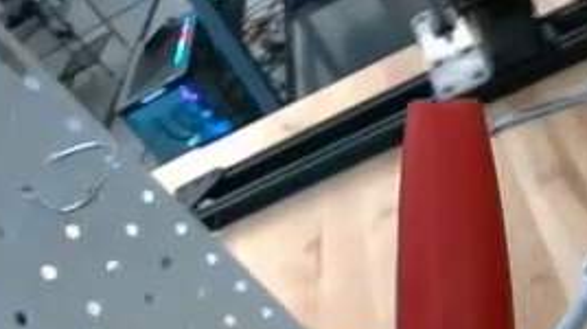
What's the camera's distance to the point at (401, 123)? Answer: 662 millimetres.
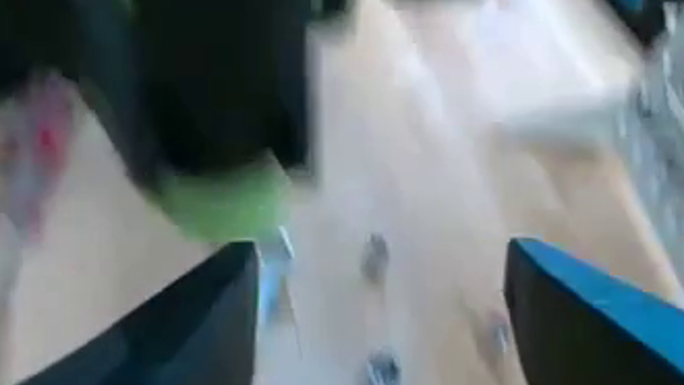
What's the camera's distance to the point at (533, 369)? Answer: 98 millimetres.
